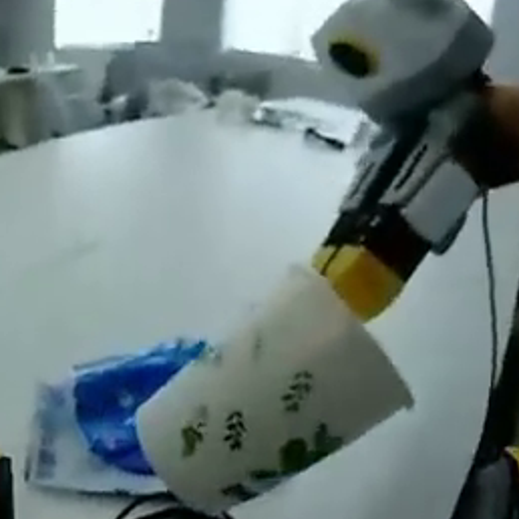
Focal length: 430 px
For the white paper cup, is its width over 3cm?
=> Yep.
